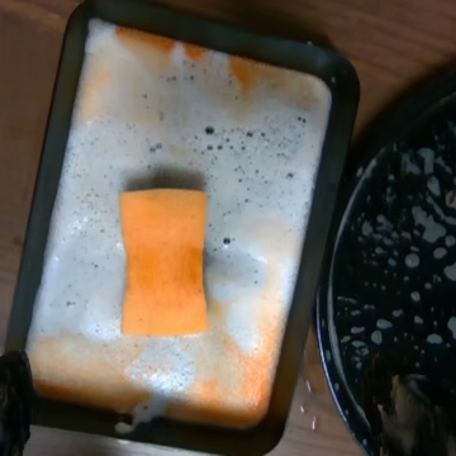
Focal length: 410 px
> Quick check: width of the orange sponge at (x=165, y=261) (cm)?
It measures about 5.1 cm.
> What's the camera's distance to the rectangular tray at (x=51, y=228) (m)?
About 0.278 m from the camera.
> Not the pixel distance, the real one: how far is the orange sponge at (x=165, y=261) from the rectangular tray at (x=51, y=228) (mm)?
Looks like 82 mm.
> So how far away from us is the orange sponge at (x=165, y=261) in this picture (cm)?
26.6 cm.
